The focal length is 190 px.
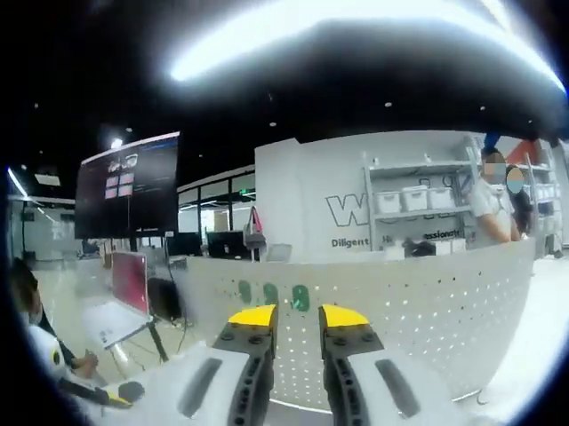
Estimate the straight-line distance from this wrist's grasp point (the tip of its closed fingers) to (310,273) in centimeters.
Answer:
13.7

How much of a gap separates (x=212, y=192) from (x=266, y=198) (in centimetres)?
205.3

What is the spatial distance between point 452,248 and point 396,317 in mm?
2387

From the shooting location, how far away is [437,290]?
0.195 meters

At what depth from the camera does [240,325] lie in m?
0.082

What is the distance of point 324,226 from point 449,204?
1796 millimetres

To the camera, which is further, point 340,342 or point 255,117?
point 255,117

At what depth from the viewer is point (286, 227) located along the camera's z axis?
281.0 centimetres

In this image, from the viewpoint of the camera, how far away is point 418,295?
0.674 ft

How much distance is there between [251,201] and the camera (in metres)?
3.862

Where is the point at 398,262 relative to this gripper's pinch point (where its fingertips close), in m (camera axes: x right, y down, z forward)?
(0.125, 0.003, 0.091)

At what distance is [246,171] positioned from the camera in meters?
3.900

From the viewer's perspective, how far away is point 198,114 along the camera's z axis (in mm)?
2077

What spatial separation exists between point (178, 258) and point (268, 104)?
8.393 feet

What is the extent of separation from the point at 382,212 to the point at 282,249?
4.169 feet

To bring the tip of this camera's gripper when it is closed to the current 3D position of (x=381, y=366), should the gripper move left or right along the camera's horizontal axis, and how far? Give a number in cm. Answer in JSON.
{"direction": "right", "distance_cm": 1.8}

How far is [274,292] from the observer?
282 millimetres

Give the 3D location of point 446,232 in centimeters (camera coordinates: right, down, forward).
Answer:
(220.0, 20.5, 209.8)

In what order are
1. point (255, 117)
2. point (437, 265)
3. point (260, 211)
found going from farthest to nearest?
1. point (260, 211)
2. point (255, 117)
3. point (437, 265)

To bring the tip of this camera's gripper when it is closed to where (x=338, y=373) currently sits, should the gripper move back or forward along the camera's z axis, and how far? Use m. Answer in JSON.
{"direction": "back", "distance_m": 0.079}

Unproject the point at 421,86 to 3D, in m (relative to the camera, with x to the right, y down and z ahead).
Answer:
(1.568, -1.645, 1.508)

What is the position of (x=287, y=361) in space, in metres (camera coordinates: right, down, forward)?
(-0.016, 0.266, 0.273)

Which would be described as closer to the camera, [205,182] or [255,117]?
[255,117]

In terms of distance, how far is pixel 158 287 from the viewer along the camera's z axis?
199.5 cm

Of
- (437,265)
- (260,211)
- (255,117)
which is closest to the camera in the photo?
(437,265)

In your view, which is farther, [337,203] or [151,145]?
[337,203]

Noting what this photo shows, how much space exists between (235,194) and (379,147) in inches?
120.61
